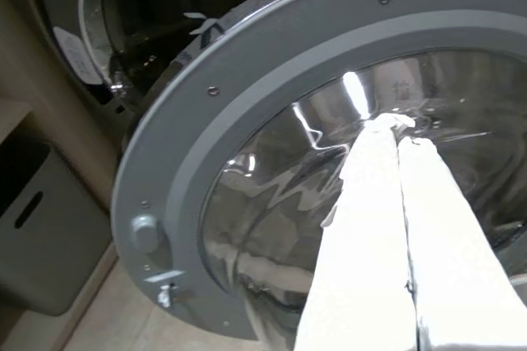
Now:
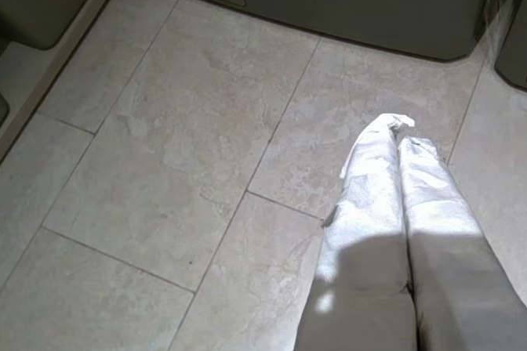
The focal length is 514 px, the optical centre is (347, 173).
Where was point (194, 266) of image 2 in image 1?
out of view
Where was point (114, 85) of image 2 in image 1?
[122, 342]
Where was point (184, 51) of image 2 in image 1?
hidden
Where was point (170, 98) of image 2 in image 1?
out of view
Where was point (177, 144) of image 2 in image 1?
out of view
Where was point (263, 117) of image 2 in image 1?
out of view
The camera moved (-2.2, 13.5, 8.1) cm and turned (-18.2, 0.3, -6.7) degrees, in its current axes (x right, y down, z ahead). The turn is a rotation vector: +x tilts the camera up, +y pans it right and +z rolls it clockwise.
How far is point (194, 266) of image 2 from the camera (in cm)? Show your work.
Match in image 1: out of view, so can't triangulate
Depth ≈ 94.7 cm
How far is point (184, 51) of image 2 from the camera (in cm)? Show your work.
Match in image 1: hidden, so can't triangulate
Depth ≈ 111.2 cm
